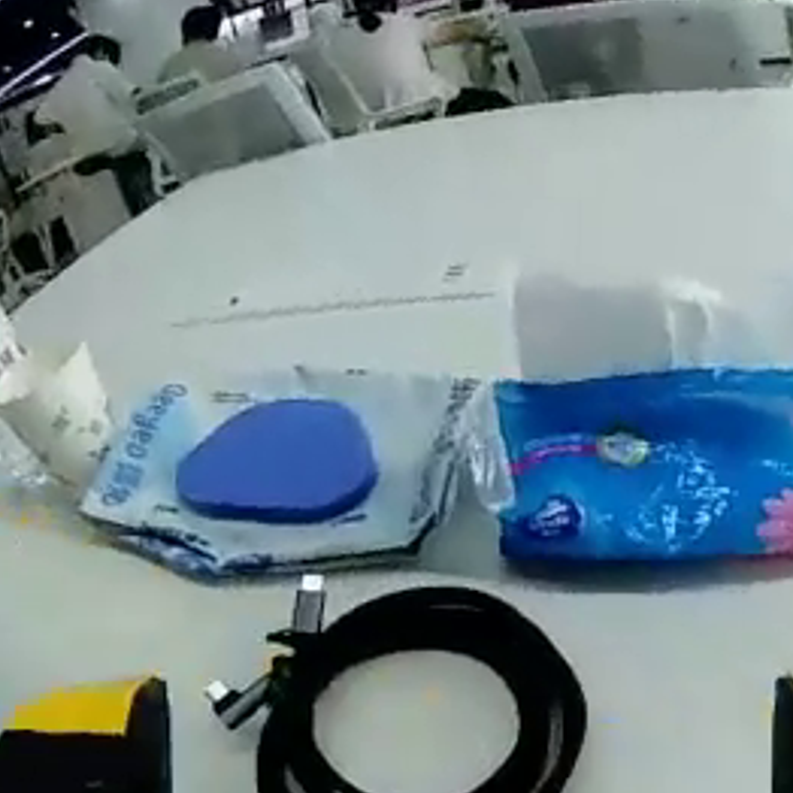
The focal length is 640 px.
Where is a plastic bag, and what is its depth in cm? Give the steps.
Position in the image: (667, 428)
Opposite edges: (664, 282), (664, 558)
Apparent size = 558 - 282 = 276 px
Physical size ~ 10.0 cm
Distance from the camera = focal length * physical size / apparent size = 640 * 10.0 / 276 = 23.2 cm
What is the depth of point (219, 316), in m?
0.528
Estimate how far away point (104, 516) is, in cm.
30.6
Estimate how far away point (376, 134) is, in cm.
100.1
